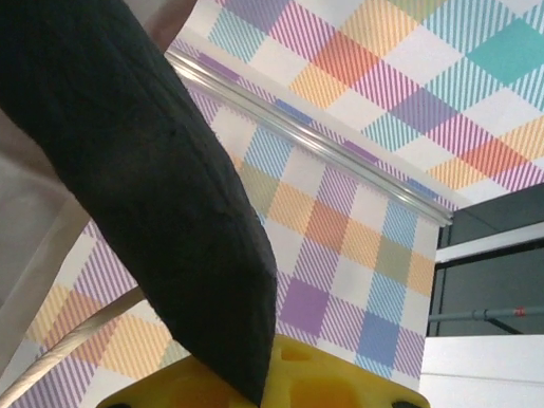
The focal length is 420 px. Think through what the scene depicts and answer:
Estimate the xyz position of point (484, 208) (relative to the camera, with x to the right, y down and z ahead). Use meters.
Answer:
(1.634, 0.037, 3.244)

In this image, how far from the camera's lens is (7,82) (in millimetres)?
63

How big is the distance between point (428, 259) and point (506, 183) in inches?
9.19

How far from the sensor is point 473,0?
1.832ft

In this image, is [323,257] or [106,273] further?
[323,257]

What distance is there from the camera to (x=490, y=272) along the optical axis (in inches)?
109.17

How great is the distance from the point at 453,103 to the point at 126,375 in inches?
27.61

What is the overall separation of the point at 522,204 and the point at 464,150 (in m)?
2.54

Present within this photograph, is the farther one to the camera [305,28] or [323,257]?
[323,257]

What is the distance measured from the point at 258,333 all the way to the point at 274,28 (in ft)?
2.30

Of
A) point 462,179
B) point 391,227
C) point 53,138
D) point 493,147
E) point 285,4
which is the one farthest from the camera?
point 391,227

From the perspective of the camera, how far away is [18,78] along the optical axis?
0.06 metres

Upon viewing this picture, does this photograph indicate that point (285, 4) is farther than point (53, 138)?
Yes

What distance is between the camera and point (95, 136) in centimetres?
6.7

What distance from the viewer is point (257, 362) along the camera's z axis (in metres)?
0.08

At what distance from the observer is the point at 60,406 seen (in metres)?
0.59

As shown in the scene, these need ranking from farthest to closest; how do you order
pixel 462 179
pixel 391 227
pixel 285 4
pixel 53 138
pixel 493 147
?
pixel 391 227, pixel 462 179, pixel 493 147, pixel 285 4, pixel 53 138

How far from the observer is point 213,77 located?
0.82 meters

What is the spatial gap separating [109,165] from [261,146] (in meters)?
0.81

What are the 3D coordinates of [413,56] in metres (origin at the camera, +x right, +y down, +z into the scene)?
(0.224, -0.234, 0.662)

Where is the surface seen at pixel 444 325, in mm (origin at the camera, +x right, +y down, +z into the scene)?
(1050, 738, 2566)

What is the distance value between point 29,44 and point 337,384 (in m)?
0.07

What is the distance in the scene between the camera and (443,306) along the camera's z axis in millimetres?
2955
